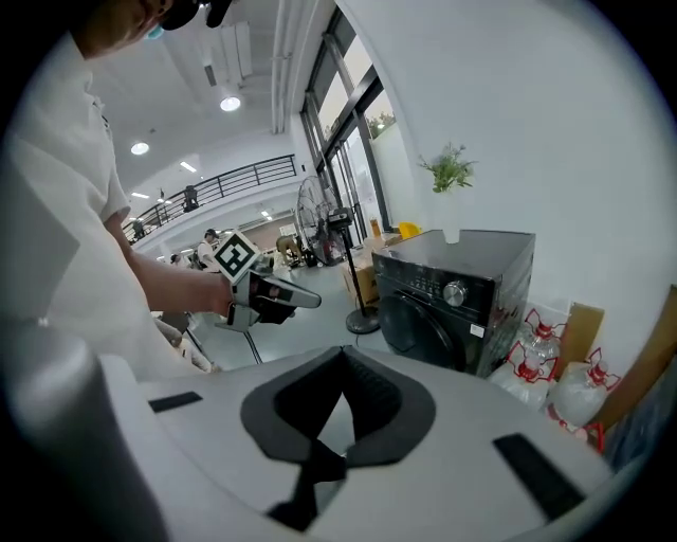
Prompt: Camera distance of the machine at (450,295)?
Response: Around 38 cm.

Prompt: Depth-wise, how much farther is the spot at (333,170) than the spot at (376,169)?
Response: 124 cm, approximately.

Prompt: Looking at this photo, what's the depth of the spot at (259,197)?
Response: It's 458 cm away.

